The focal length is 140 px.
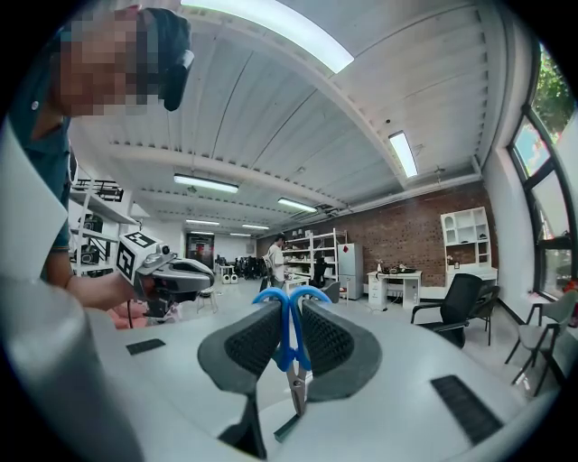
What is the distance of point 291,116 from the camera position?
61.87 inches

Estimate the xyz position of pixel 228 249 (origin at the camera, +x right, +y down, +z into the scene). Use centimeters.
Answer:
(-289.1, 69.5, 607.2)

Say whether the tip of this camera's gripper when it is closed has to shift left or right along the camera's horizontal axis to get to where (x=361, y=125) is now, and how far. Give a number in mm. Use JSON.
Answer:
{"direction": "right", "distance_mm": 950}

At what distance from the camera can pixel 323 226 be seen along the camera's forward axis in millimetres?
5673

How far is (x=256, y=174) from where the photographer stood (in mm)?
2851

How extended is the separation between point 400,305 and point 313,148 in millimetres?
4131

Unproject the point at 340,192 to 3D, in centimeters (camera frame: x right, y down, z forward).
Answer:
(156.6, -129.2, 396.4)

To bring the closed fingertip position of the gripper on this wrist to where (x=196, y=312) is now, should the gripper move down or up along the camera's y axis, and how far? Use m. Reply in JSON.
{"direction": "down", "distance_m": 1.751}

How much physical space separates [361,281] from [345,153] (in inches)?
145.02

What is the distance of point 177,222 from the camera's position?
559.1 cm

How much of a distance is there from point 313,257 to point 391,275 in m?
2.84

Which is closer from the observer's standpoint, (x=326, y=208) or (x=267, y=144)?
(x=267, y=144)

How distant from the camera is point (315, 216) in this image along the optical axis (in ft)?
17.64

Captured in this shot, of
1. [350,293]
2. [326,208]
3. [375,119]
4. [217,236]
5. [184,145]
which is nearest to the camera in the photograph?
[375,119]

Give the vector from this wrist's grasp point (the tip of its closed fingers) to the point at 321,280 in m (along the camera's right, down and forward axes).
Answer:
(0.980, 1.372, 4.004)

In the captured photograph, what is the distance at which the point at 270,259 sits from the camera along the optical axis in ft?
8.71

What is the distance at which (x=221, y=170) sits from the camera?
2.43 meters

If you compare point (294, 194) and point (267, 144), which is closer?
point (267, 144)

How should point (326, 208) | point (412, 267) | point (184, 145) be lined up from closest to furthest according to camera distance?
point (184, 145)
point (412, 267)
point (326, 208)

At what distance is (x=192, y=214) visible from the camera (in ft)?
17.95

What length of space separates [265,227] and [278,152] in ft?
14.79

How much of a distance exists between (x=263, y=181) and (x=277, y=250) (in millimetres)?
1577

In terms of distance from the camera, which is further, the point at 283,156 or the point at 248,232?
the point at 248,232

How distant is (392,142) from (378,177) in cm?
177.1

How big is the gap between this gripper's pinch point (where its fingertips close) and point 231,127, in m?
2.46

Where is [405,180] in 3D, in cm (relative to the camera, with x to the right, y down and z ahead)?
(308.6, -143.4, 286.5)

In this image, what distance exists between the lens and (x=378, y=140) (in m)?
1.60
